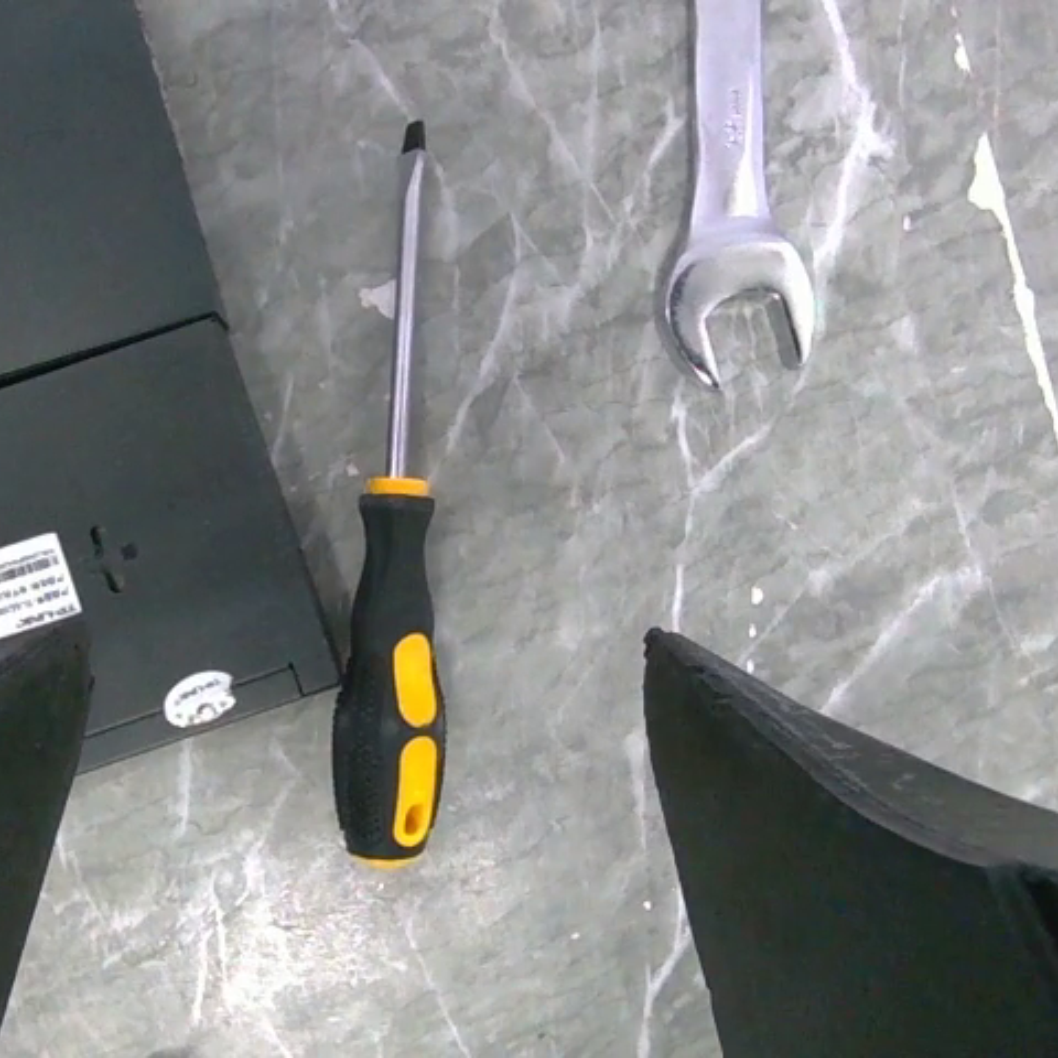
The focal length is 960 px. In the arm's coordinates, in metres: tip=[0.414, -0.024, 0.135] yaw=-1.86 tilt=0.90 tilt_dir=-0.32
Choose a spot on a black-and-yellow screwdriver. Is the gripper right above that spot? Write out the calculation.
Black-and-yellow screwdriver: at (393, 662)
Spot straight below the gripper: (363, 607)
Error right in the image ≈ 0.007 m
Error up in the image ≈ -0.014 m
Image right, in the arm's axes = (cos(yaw), sin(yaw)) = (cos(-1.86), sin(-1.86)) = (-0.285, -0.958)
Image up, in the arm's axes = (-sin(yaw), cos(yaw)) = (0.958, -0.285)
Move = error right × image right + error up × image up = 0.007 × (-0.285, -0.958) + (-0.014) × (0.958, -0.285) = (-0.015, -0.003) m
Target = tip + move = (0.414, -0.024) + (-0.015, -0.003) = (0.399, -0.027) m
Distance to move = √((-0.015)² + (-0.003)²) = 0.015 m
Lined up (within 0.02 m)? 0.015 < 0.02, so yes
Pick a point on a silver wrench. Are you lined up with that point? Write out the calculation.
Silver wrench: at (735, 221)
Spot straight below the gripper: (363, 607)
Error right in the image ≈ 0.102 m
Error up in the image ≈ 0.107 m
Image right, in the arm's axes = (cos(yaw), sin(yaw)) = (cos(-1.86), sin(-1.86)) = (-0.285, -0.958)
Image up, in the arm's axes = (-sin(yaw), cos(yaw)) = (0.958, -0.285)
Move = error right × image right + error up × image up = 0.102 × (-0.285, -0.958) + 0.107 × (0.958, -0.285) = (0.073, -0.128) m
Target = tip + move = (0.414, -0.024) + (0.073, -0.128) = (0.487, -0.152) m
Distance to move = √(0.073² + (-0.128)²) = 0.147 m
Lined up (within 0.02 m)? 0.147 ≥ 0.02, so no
